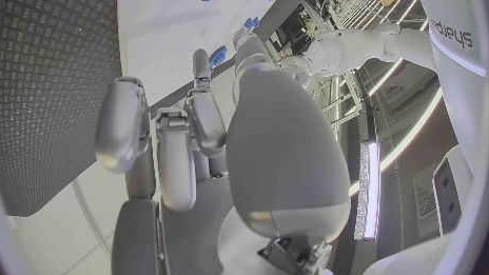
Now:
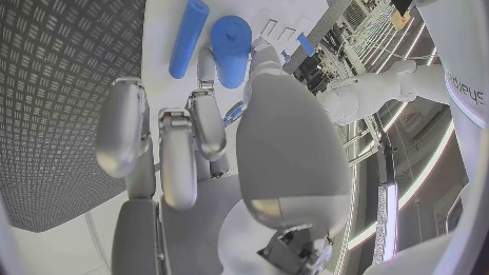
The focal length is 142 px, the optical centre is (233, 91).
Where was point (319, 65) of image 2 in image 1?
[304, 28]
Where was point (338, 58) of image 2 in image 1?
[322, 16]
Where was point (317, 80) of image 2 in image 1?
[301, 43]
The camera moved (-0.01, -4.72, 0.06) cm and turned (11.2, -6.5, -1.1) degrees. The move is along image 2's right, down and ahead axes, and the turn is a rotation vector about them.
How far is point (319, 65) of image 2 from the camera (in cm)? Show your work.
Same point in image 1: (304, 28)
Lens distortion: too large to triangulate
Estimated depth ~ 164.2 cm
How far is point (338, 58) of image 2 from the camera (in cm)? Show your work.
Same point in image 1: (322, 16)
Lens distortion: too large to triangulate
Estimated depth ~ 66.9 cm
